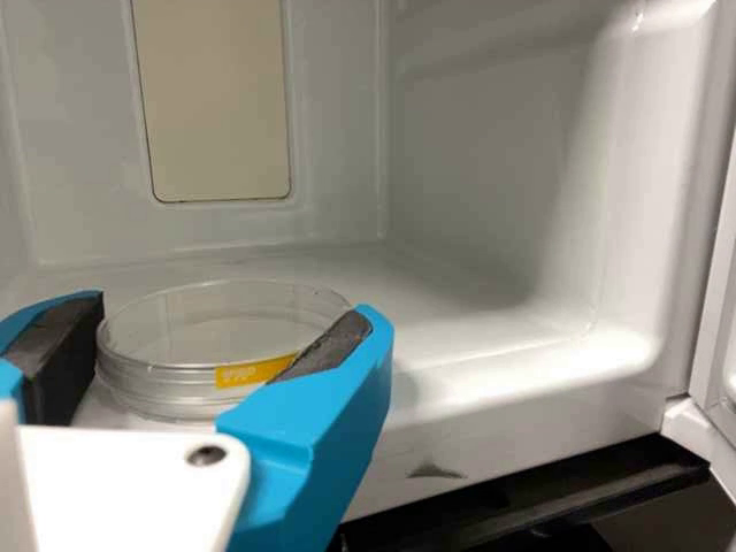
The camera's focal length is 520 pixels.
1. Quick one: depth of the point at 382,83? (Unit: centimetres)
34.4 centimetres.
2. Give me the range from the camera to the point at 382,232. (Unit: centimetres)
37.0 centimetres.
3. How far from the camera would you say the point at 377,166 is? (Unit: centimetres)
36.0 centimetres.
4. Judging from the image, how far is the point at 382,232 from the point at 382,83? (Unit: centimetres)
10.0 centimetres.
